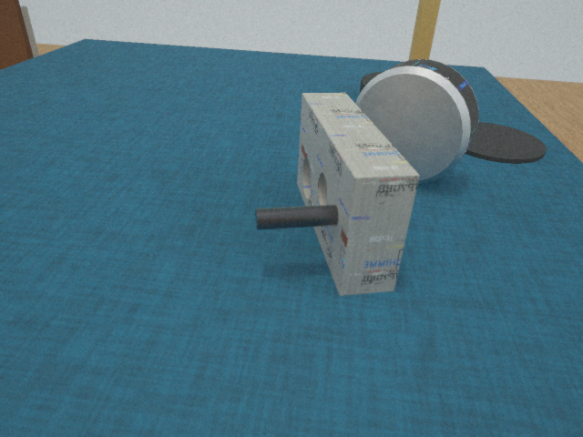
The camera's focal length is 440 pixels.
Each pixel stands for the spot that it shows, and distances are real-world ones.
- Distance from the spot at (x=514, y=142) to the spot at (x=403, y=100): 164 millimeters
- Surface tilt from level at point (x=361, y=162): 0°
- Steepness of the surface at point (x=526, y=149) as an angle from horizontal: 0°
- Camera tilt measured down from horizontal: 33°
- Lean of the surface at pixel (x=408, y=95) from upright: 0°
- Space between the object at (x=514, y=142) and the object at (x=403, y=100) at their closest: 57 millimeters
